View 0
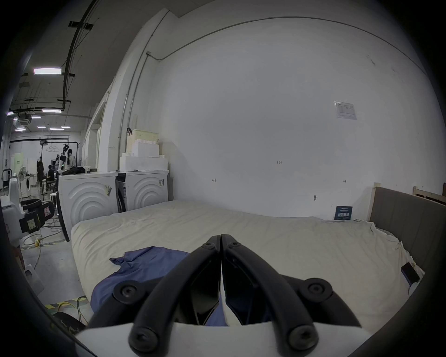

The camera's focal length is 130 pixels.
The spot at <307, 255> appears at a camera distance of 46.3 cm.
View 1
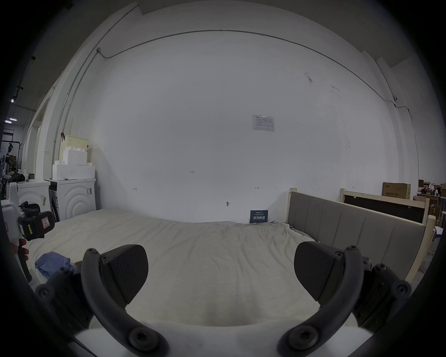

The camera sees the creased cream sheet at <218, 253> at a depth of 65.5 cm.
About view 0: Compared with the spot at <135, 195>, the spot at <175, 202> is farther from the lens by 23.9 cm.
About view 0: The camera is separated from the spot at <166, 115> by 168.1 cm.
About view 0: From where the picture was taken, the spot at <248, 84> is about 112.4 cm away.
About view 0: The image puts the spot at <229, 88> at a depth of 121.8 cm.
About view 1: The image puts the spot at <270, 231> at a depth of 95.1 cm.
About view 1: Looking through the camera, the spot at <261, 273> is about 48.3 cm away.
